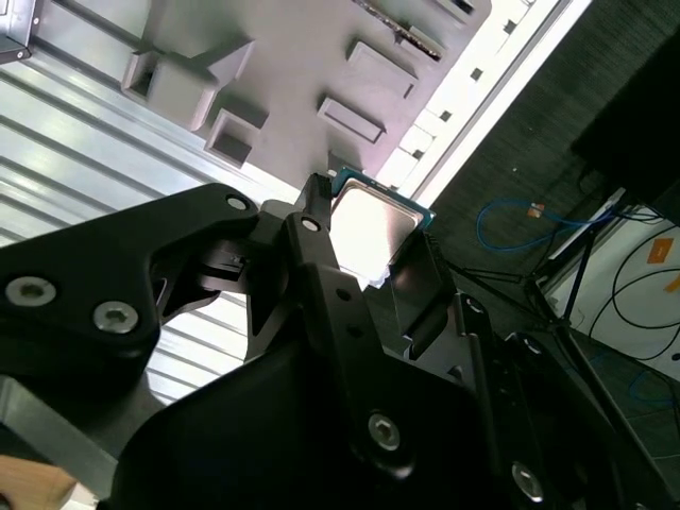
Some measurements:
(1) How far back from the lens is the point at <227, 227>?
Solution: Around 4 in.
(2) Would you say the point at <217, 266> is behind the point at <669, 347>, depth-wise, from the camera's view? True or false?
Solution: False.
(3) Camera-to-point at <607, 239> range?
Solution: Around 49 in.
(4) How far from the point at <414, 458> is the point at <607, 239>?
Solution: Around 56 in.
(5) Of the two, the point at <335, 286> and the point at <361, 150>, which one is farther back?
Solution: The point at <361, 150>.
(6) Can you estimate how far the point at <227, 227> is from the point at <361, 150>?
Solution: Around 11 in.
(7) Are the camera and the point at <414, 458> more than 2 in apart? True or false?
Solution: True.
